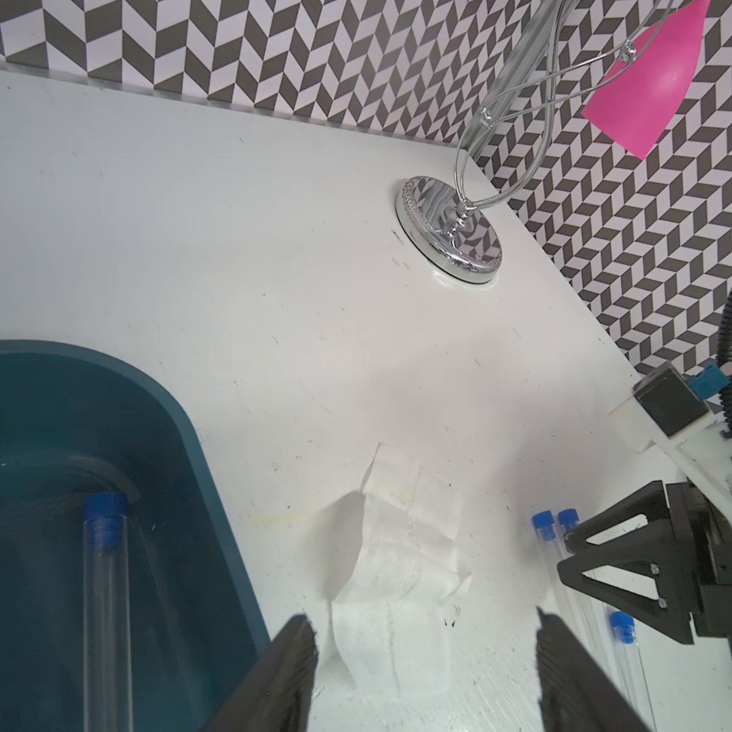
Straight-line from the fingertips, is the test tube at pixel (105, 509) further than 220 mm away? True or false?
false
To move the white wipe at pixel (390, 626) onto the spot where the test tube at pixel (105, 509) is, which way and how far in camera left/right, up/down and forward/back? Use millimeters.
left: 125 mm; up: 77 mm; back: 53 mm
